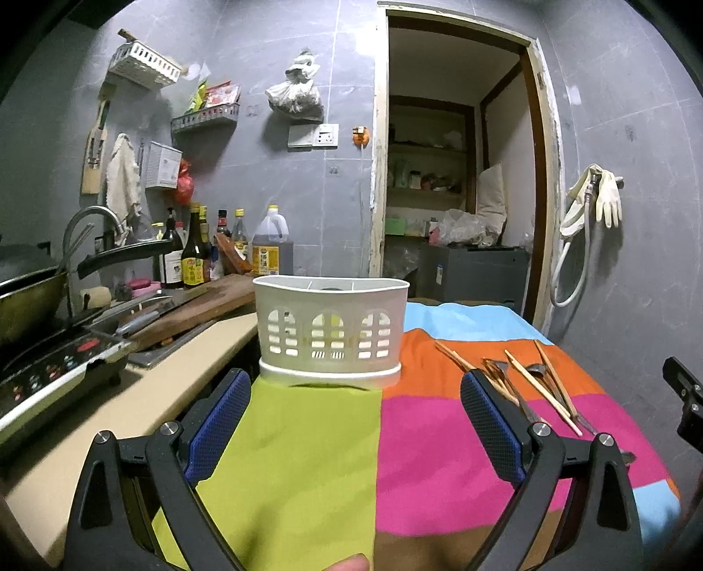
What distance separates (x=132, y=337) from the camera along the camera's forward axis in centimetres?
38.0

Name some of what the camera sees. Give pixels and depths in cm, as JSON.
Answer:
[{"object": "white basket", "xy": [331, 327], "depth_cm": 30.0}, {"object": "pale counter", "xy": [145, 400], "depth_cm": 23.0}, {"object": "striped cloth", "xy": [308, 461], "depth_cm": 19.6}]

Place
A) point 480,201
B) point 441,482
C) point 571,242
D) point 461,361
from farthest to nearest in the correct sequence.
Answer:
point 480,201
point 571,242
point 461,361
point 441,482

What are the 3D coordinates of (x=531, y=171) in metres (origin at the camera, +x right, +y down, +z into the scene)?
(0.983, -0.690, 1.128)

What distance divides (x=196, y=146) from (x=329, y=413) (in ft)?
3.539

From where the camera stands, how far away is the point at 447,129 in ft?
6.160

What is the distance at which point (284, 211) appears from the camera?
2.847 feet

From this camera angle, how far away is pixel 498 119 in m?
1.408

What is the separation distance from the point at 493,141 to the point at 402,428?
82.48 inches

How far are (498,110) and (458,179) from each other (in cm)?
72.9

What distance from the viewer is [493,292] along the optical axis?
4.171 ft

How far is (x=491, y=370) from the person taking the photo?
0.341 m

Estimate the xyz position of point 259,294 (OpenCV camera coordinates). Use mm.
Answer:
(-109, -3, 304)

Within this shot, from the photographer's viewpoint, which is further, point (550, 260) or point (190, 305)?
point (550, 260)

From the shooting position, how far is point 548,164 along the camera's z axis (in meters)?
0.783

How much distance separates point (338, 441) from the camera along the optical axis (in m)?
0.225

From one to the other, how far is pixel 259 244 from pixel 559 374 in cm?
84.9

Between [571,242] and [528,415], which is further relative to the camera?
[571,242]
